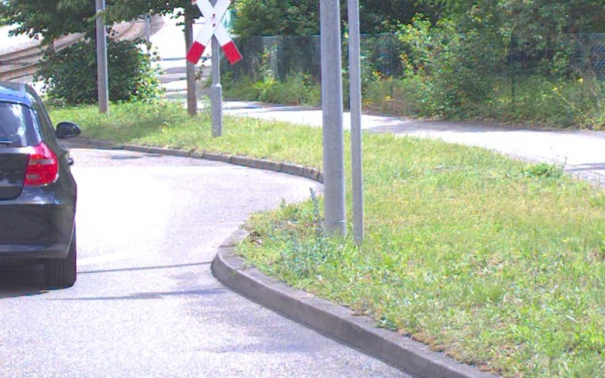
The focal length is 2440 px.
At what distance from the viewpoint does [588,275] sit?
47.5 feet

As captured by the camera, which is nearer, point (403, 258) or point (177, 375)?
point (177, 375)

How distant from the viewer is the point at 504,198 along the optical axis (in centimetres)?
2177

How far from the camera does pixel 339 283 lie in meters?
15.6

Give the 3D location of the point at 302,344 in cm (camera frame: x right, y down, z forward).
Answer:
(0, 87, 1377)

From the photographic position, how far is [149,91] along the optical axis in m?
47.5

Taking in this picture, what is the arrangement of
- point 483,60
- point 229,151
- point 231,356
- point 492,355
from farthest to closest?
point 483,60, point 229,151, point 231,356, point 492,355

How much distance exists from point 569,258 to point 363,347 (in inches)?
107

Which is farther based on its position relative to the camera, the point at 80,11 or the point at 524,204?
the point at 80,11

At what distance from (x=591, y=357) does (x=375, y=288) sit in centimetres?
363

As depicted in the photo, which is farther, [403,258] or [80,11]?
[80,11]

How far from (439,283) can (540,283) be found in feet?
2.50

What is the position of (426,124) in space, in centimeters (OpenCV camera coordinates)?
(184, -95, 3631)

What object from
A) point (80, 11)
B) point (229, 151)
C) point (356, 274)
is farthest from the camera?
point (80, 11)

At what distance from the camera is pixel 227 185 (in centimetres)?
2850

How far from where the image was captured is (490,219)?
19.5 m

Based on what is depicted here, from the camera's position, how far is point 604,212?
20.0 m

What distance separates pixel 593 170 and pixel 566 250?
968cm

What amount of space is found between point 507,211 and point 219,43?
15.3 m

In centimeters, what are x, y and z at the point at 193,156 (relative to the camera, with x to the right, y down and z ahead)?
(-155, -46, 3472)

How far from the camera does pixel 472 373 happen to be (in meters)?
11.5

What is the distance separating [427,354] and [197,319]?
2953 mm

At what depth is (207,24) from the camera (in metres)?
39.3
